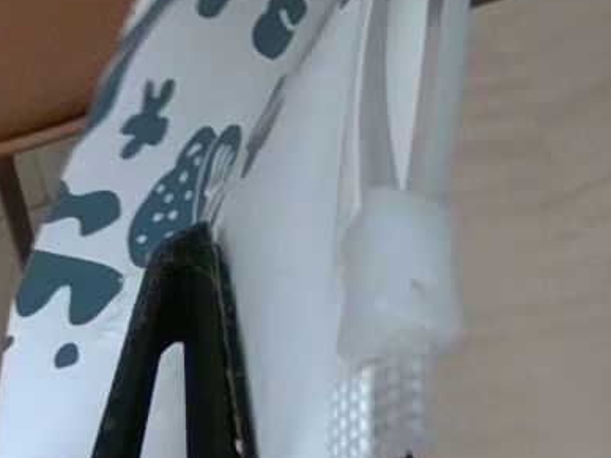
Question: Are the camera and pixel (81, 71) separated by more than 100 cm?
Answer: No.

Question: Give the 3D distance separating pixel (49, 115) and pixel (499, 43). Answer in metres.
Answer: 0.389 m.

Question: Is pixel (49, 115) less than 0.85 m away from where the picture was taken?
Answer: Yes.

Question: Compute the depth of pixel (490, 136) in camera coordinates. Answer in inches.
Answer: 13.1 in.

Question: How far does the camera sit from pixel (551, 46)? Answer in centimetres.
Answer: 34.5 cm.

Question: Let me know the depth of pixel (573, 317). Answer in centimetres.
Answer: 31.3 cm.

